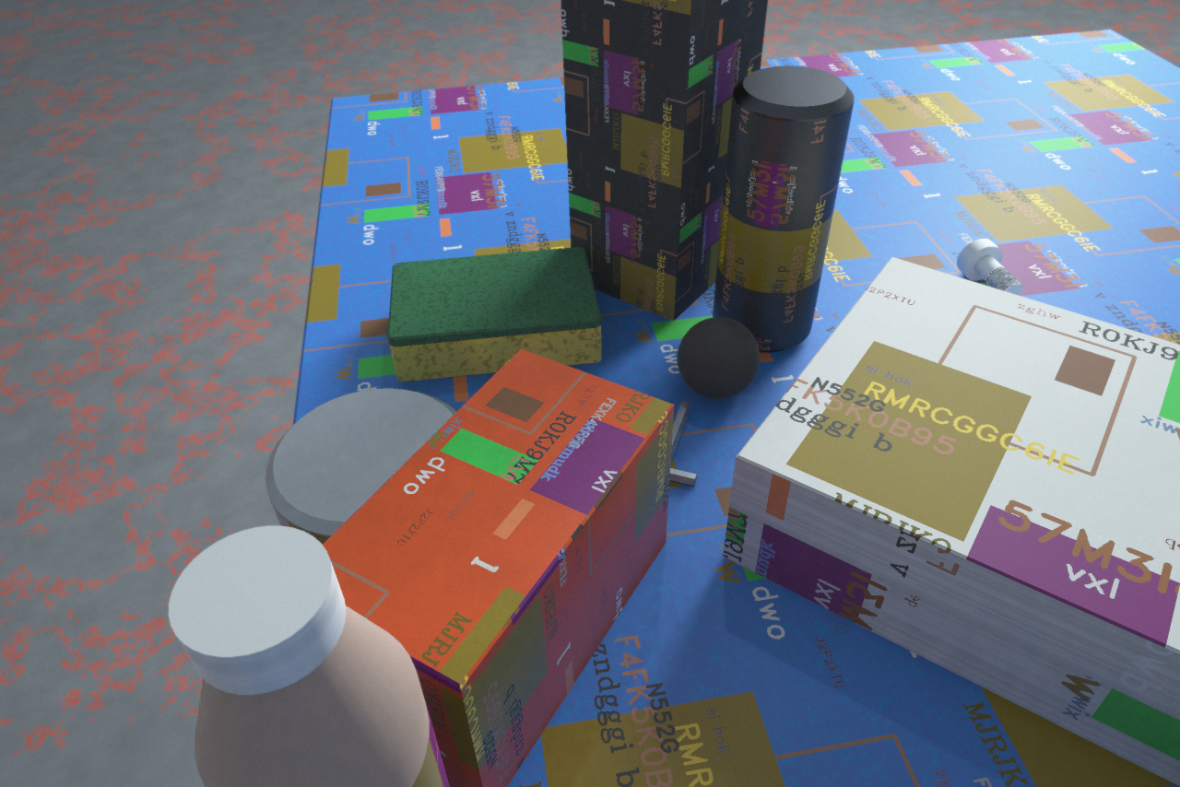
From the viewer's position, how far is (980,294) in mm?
390

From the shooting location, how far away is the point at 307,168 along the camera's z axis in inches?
82.88

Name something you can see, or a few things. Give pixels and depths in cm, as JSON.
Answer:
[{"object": "box", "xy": [512, 551], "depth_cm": 26.3}, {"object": "bolt", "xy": [986, 266], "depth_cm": 48.6}]

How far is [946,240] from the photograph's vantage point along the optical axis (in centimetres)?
53.6

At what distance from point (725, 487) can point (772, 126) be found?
158 millimetres

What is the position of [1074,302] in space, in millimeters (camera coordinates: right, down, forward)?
(270, -51, 485)

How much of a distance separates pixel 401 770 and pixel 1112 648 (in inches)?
8.54

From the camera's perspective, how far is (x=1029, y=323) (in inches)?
14.73

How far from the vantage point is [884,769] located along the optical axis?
11.48 inches

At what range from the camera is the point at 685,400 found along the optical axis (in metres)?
0.43

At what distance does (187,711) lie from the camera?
3.460 ft

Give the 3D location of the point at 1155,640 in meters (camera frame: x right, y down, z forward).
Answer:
(0.168, 0.073, 0.259)

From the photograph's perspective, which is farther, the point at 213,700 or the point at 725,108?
the point at 725,108

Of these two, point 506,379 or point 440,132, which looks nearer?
point 506,379

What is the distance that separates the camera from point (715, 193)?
18.08 inches

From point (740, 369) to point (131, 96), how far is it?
2.59 metres

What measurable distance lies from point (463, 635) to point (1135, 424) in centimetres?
26.0

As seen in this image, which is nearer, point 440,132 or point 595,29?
point 595,29
